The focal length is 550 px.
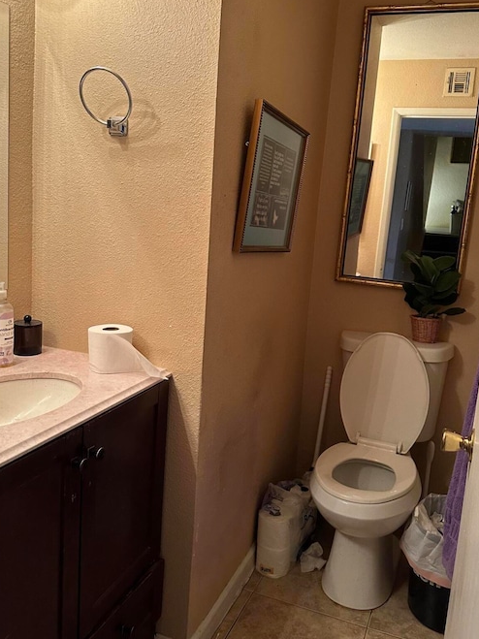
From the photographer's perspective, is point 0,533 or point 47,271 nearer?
point 0,533

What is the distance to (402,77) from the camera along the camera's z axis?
2.34 metres

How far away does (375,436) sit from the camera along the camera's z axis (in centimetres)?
237

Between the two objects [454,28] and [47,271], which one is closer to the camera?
[47,271]

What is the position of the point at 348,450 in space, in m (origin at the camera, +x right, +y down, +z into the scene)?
(0.45, 0.54, 2.31)

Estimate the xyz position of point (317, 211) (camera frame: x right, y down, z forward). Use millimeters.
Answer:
(368, -508, 2568)

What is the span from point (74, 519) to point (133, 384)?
36cm

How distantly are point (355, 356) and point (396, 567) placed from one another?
34.9 inches

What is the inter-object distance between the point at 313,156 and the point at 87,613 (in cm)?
189

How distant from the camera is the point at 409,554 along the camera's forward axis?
79.7 inches

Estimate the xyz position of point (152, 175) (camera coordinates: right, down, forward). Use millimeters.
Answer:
(-248, -412, 1562)

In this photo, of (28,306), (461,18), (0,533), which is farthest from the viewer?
(461,18)

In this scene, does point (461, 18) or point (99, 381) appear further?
point (461, 18)

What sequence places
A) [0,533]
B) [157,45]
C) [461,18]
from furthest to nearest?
[461,18], [157,45], [0,533]

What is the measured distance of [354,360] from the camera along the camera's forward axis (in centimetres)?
238

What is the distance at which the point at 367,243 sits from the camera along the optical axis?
2.50 meters

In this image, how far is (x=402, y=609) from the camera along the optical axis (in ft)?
6.94

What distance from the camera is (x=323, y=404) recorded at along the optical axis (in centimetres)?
257

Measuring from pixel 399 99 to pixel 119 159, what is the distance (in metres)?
1.38

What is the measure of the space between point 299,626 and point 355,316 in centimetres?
128

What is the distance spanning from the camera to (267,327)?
210cm

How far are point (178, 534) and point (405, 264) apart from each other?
1476mm

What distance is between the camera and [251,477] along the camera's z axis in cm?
214
